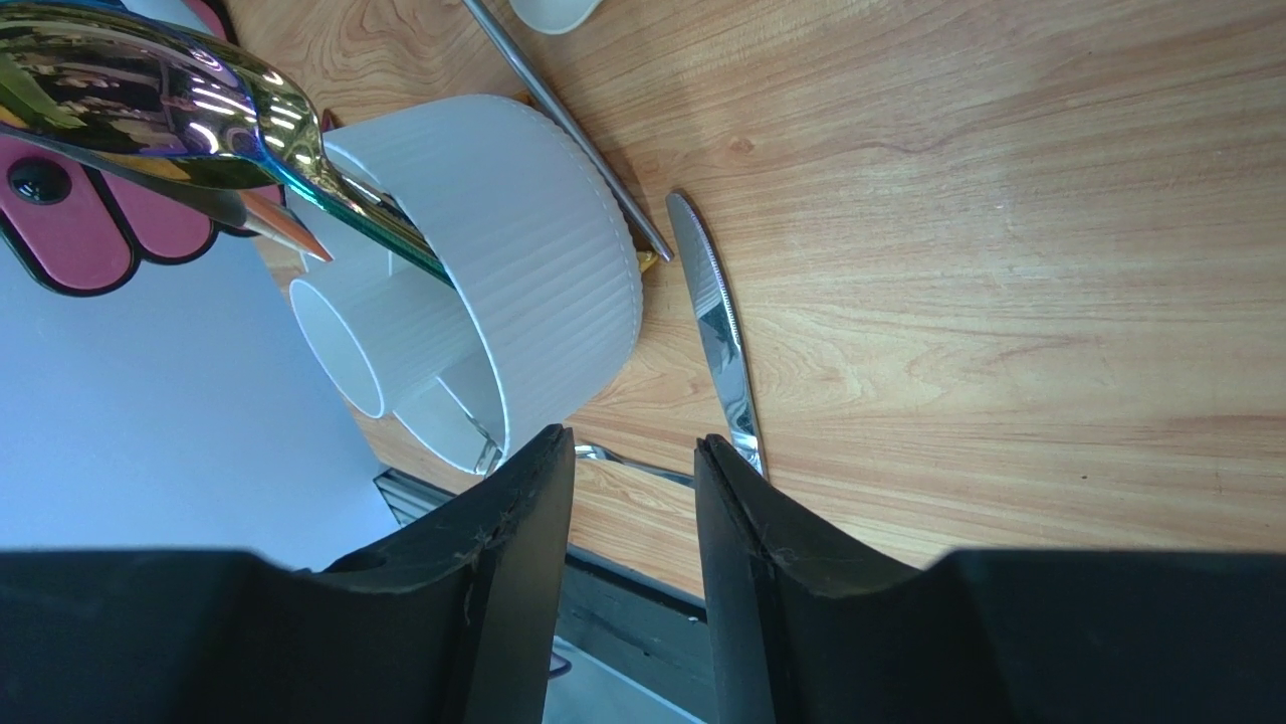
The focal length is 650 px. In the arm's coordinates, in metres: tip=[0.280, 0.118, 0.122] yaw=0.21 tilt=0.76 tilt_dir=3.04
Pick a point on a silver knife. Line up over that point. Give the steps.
Silver knife: pixel (703, 273)
Spot straight below the gripper: (860, 255)
Offset right in the image ≈ -0.060 m
Offset up in the image ≈ -0.029 m
Image right, in the arm's axes = (cos(yaw), sin(yaw)) = (cos(0.21), sin(0.21)) = (0.978, 0.208)
Image up, in the arm's axes = (-sin(yaw), cos(yaw)) = (-0.208, 0.978)
Move = offset right · image right + offset up · image up = -0.060 · (0.978, 0.208) + (-0.029) · (-0.208, 0.978) = (-0.053, -0.041) m
Goal = tip + move = (0.280, 0.118) + (-0.053, -0.041) = (0.227, 0.077) m
Distance to move = √((-0.053)² + (-0.041)²) = 0.067 m
Lined up already (within 0.02 m)? 0.067 ≥ 0.02, so no
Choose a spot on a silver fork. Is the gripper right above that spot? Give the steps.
Silver fork: pixel (591, 450)
Spot straight below the gripper: (860, 255)
Offset right in the image ≈ -0.143 m
Offset up in the image ≈ -0.190 m
Image right, in the arm's axes = (cos(yaw), sin(yaw)) = (cos(0.21), sin(0.21)) = (0.978, 0.208)
Image up, in the arm's axes = (-sin(yaw), cos(yaw)) = (-0.208, 0.978)
Move = offset right · image right + offset up · image up = -0.143 · (0.978, 0.208) + (-0.190) · (-0.208, 0.978) = (-0.100, -0.216) m
Goal = tip + move = (0.280, 0.118) + (-0.100, -0.216) = (0.180, -0.098) m
Distance to move = √((-0.100)² + (-0.216)²) = 0.238 m
Lined up (within 0.02 m)? 0.238 ≥ 0.02, so no
